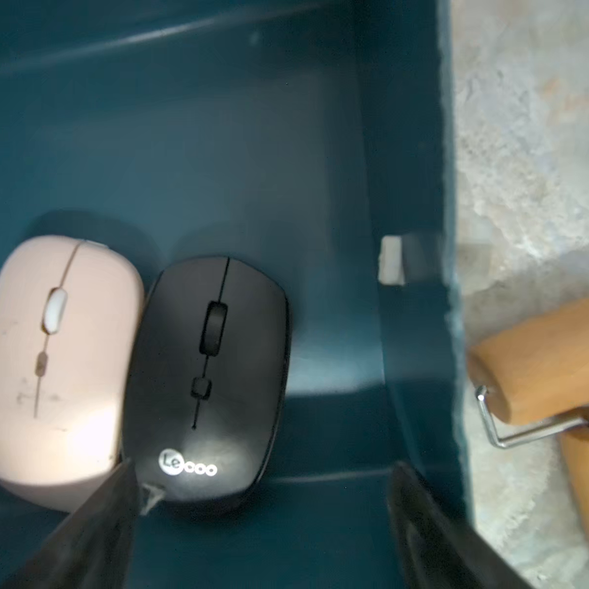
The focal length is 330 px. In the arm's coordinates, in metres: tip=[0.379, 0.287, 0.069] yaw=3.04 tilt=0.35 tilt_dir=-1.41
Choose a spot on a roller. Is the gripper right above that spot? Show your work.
Roller: at (585, 352)
Going straight down, the gripper lands at: (281, 437)
Error right in the picture ≈ 0.098 m
Error up in the picture ≈ 0.032 m
Picture right, in the arm's axes = (cos(yaw), sin(yaw)) = (cos(3.04), sin(3.04)) = (-0.995, 0.101)
Picture up, in the arm's axes = (-sin(yaw), cos(yaw)) = (-0.101, -0.995)
Move = error right · picture right + error up · picture up = 0.098 · (-0.995, 0.101) + 0.032 · (-0.101, -0.995) = (-0.101, -0.022) m
New position = tip + move = (0.379, 0.287) + (-0.101, -0.022) = (0.278, 0.265) m
Length of the move = √((-0.101)² + (-0.022)²) = 0.103 m
Lined up (within 0.02 m)? 0.103 ≥ 0.02, so no
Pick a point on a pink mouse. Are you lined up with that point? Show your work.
Pink mouse: at (50, 366)
Going straight down, the gripper lands at: (281, 437)
Error right in the picture ≈ -0.084 m
Error up in the picture ≈ 0.023 m
Picture right, in the arm's axes = (cos(yaw), sin(yaw)) = (cos(3.04), sin(3.04)) = (-0.995, 0.101)
Picture up, in the arm's axes = (-sin(yaw), cos(yaw)) = (-0.101, -0.995)
Move = error right · picture right + error up · picture up = -0.084 · (-0.995, 0.101) + 0.023 · (-0.101, -0.995) = (0.081, -0.031) m
New position = tip + move = (0.379, 0.287) + (0.081, -0.031) = (0.460, 0.256) m
Length of the move = √(0.081² + (-0.031)²) = 0.087 m
Lined up (within 0.02 m)? 0.087 ≥ 0.02, so no
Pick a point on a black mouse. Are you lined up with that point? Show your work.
Black mouse: at (208, 377)
Going straight down, the gripper lands at: (281, 437)
Error right in the picture ≈ -0.026 m
Error up in the picture ≈ 0.019 m
Picture right, in the arm's axes = (cos(yaw), sin(yaw)) = (cos(3.04), sin(3.04)) = (-0.995, 0.101)
Picture up, in the arm's axes = (-sin(yaw), cos(yaw)) = (-0.101, -0.995)
Move = error right · picture right + error up · picture up = -0.026 · (-0.995, 0.101) + 0.019 · (-0.101, -0.995) = (0.024, -0.022) m
New position = tip + move = (0.379, 0.287) + (0.024, -0.022) = (0.403, 0.265) m
Length of the move = √(0.024² + (-0.022)²) = 0.033 m
Lined up (within 0.02 m)? 0.033 ≥ 0.02, so no
